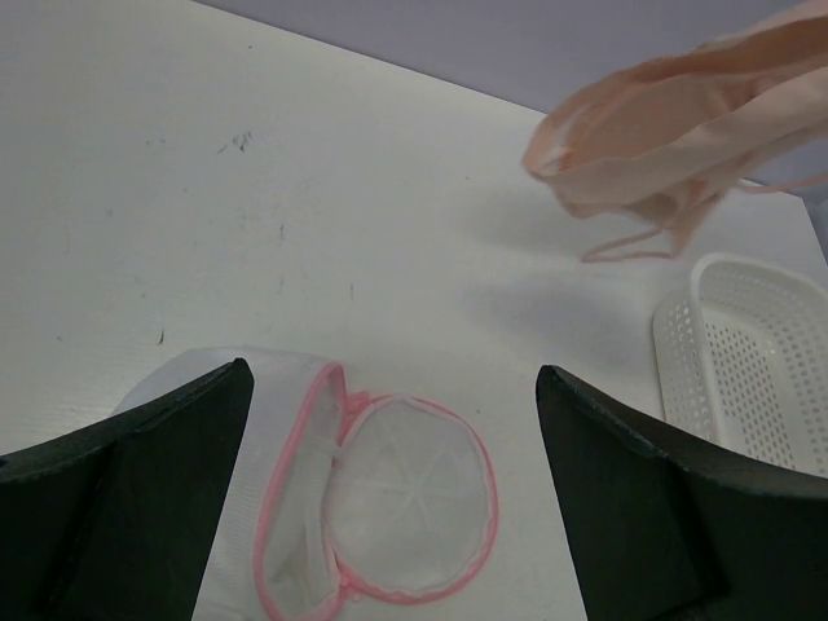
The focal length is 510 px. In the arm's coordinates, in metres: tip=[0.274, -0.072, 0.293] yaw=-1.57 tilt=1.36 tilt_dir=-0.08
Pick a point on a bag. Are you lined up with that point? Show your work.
Bag: pixel (360, 494)
Where the gripper would land if it went straight down: (283, 480)
Offset right in the picture ~ 0.068 m
Offset up in the picture ~ 0.000 m
Picture right, in the arm's axes = (cos(yaw), sin(yaw)) = (cos(-1.57), sin(-1.57)) = (0.001, -1.000)
Picture up, in the arm's axes = (-sin(yaw), cos(yaw)) = (1.000, 0.001)
Move = offset right * picture right + offset up * picture up = 0.068 * (0.001, -1.000) + 0.000 * (1.000, 0.001) = (0.000, -0.068) m
Target = tip + move = (0.274, -0.072) + (0.000, -0.068) = (0.274, -0.140) m
Length of the move = sqrt(0.000**2 + (-0.068)**2) = 0.068 m
Lined up (within 0.02 m)? 0.068 >= 0.02, so no
